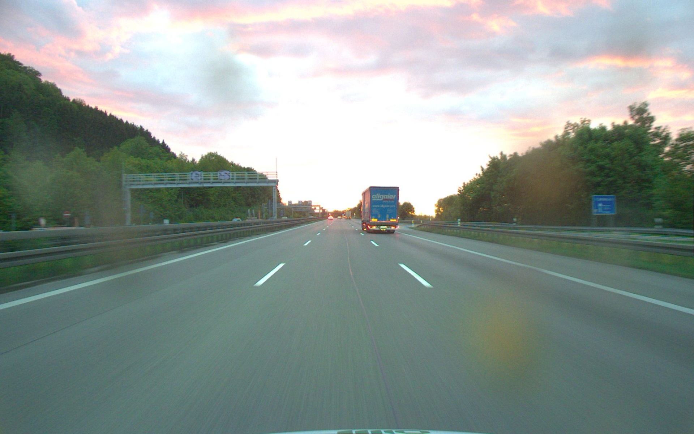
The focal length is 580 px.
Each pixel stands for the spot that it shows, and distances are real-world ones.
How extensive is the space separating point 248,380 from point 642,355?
14.4 ft

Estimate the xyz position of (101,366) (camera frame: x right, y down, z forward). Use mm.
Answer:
(-2532, 1471, 5871)

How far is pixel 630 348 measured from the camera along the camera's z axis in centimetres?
696

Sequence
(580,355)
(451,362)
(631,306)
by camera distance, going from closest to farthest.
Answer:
(451,362)
(580,355)
(631,306)

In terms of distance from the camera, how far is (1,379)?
212 inches

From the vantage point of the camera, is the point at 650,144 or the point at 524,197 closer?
the point at 650,144

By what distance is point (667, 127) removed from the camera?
65.5m

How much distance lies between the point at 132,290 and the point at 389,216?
1560 inches

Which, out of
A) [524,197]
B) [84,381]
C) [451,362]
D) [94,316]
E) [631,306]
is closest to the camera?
[84,381]

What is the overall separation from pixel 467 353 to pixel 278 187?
71.2m

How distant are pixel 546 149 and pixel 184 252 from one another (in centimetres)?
6034

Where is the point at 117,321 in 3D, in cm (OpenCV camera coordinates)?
(-341, 149, 847)

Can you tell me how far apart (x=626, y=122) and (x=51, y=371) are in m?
65.2

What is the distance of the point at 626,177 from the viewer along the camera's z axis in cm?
6288

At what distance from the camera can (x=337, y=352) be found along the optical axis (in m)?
6.63

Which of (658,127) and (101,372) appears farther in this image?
(658,127)

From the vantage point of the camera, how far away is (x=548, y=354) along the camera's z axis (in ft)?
21.6

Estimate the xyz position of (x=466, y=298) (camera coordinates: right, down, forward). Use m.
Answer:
(2.17, 1.55, 11.13)

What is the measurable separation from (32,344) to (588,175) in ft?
198

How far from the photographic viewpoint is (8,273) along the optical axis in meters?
14.1

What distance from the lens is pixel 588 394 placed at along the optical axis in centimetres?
511

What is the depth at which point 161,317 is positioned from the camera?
8.81m
